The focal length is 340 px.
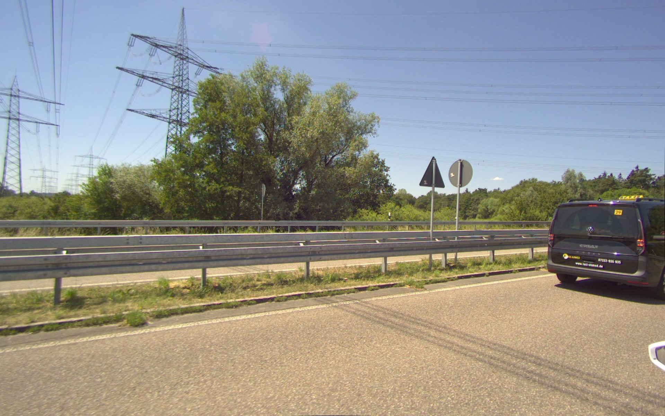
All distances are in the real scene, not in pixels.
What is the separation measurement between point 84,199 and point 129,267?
33.8 meters

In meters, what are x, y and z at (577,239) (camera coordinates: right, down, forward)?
(3.77, 0.43, 5.30)

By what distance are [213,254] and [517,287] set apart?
5799 millimetres

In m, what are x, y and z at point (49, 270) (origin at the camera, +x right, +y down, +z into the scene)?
(-3.88, 0.79, 4.63)

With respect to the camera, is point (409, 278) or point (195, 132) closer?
point (409, 278)

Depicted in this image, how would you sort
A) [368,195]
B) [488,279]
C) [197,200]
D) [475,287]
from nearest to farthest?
[475,287]
[488,279]
[197,200]
[368,195]

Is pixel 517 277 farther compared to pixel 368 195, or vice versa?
pixel 368 195

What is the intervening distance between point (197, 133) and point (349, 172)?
44.6ft

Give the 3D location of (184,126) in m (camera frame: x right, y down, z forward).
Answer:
(-11.53, -6.15, 26.10)

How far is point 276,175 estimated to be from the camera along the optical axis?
1197 inches

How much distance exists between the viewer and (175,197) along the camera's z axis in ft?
89.5

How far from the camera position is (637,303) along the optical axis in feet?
18.7

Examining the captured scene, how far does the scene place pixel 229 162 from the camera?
25.7 m

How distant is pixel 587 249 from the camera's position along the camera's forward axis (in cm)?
528

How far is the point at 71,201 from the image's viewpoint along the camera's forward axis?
101 ft

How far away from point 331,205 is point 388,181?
27131 mm

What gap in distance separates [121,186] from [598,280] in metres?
34.7

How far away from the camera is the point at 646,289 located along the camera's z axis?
22.5 ft

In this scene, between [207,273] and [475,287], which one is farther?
[207,273]

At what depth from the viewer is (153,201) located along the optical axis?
3081cm

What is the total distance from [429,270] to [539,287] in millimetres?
2245

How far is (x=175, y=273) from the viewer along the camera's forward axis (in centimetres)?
760

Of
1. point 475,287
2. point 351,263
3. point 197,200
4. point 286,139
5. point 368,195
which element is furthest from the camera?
point 368,195
